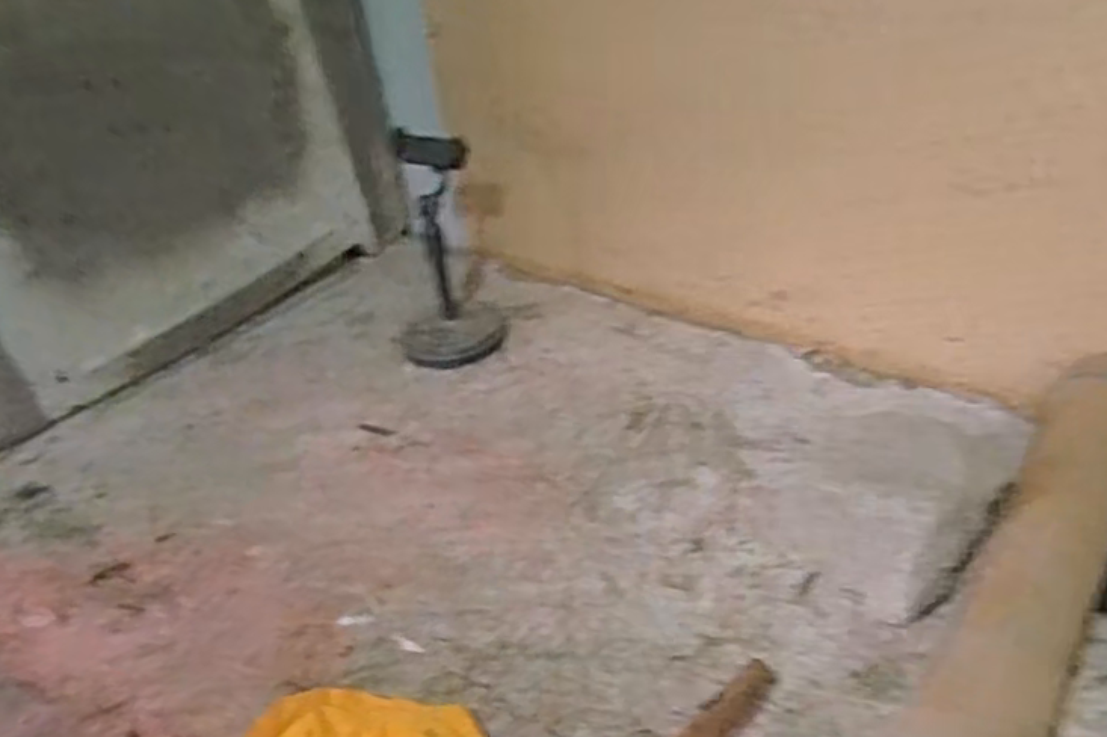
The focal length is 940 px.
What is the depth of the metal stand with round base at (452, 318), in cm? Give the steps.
Edges: (446, 135), (452, 369)
True size ≈ 22.7 cm
Size in pixels = sqrt((452 - 446)^2 + (369 - 135)^2) = 234 px
Distance from the camera = focal length * true size / size in pixels = 940 * 22.7 / 234 = 91.2 cm
